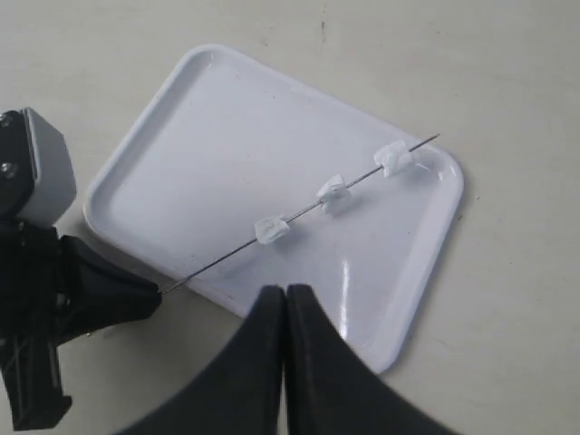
Seen from the camera, which is farther off, the point at (x=122, y=406) or the point at (x=252, y=91)? Tell me briefly. The point at (x=252, y=91) lies farther out.
Please tell me the depth of the point at (x=385, y=25) as seen from the camera. Tell me briefly. The depth is 16.9 inches.
Which of the point at (x=543, y=313) or the point at (x=14, y=270) is the shorter distance from the camera? Tell me briefly. The point at (x=14, y=270) is nearer.
Report the depth value at the point at (x=163, y=230). Tell me briefly. Estimated at 13.8 inches.
Say how far the point at (x=122, y=406) is from the point at (x=543, y=313). Tell me briefly. About 12.4 inches.
Estimate depth: the point at (x=170, y=159). Tell me briefly. Its depth is about 14.7 inches.
